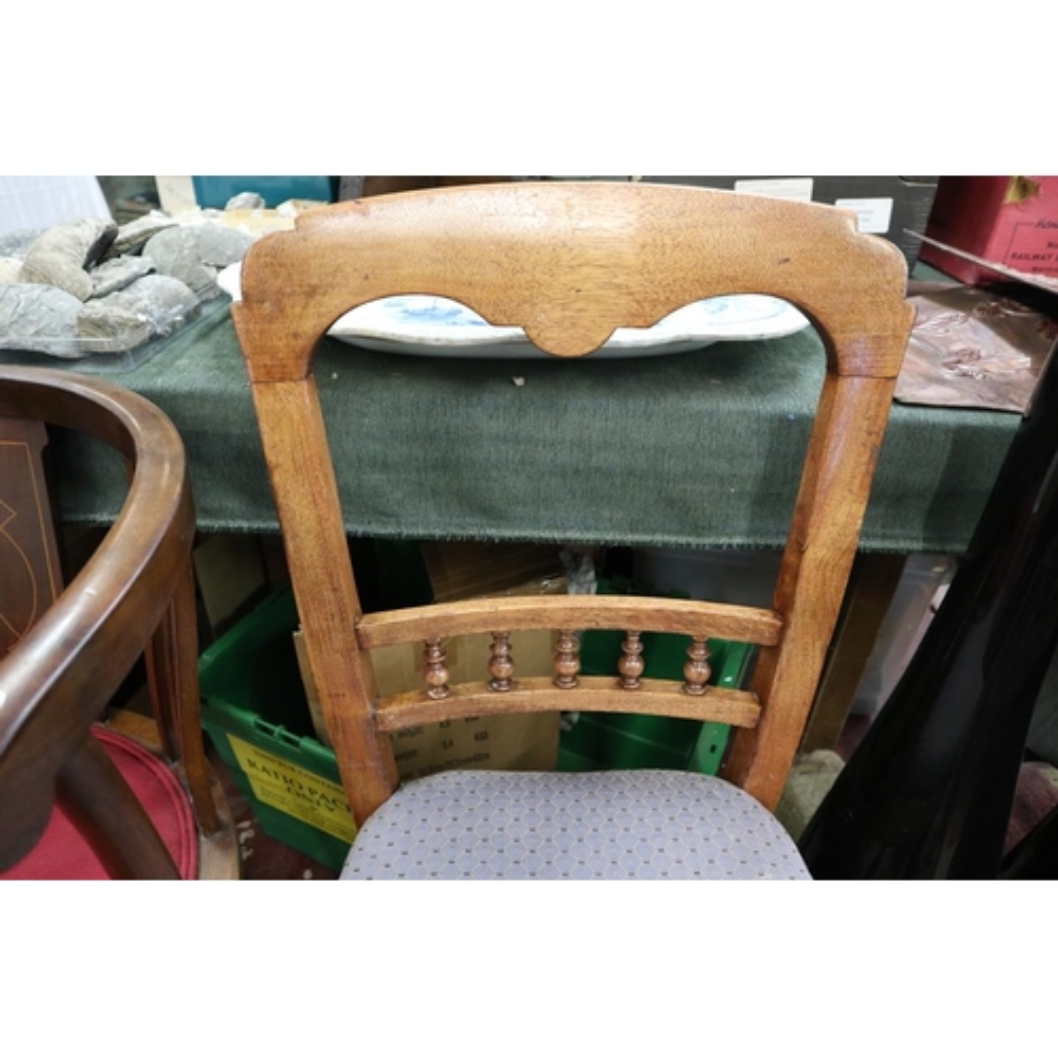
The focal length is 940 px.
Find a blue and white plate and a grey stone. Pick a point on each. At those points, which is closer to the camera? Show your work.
Blue and white plate: pixel (491, 341), depth ≈ 68.7 cm
Grey stone: pixel (197, 254), depth ≈ 92.9 cm
Comparison: 68.7 < 92.9
Closer to the camera: blue and white plate
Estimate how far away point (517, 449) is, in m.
0.729
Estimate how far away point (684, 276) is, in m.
0.529
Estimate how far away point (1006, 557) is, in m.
0.684
